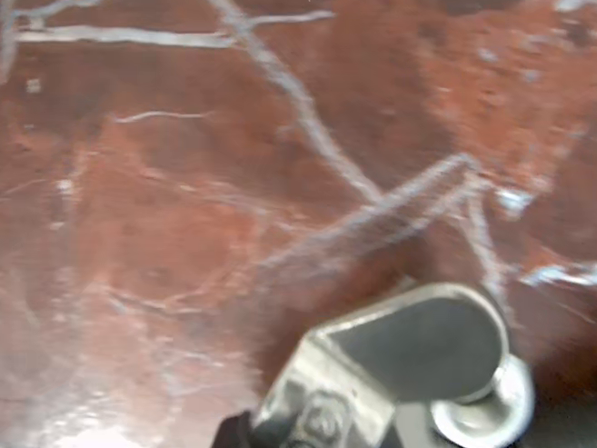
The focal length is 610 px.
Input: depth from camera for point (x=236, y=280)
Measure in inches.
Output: Approximately 6.1 in
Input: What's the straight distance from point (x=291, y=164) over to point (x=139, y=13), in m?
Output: Approximately 0.049 m
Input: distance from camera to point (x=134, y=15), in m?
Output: Approximately 0.139 m
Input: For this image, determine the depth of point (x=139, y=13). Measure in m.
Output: Approximately 0.139 m
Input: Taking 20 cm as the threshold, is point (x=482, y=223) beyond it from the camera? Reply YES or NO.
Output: NO
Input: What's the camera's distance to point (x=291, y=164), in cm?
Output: Approximately 14.8 cm
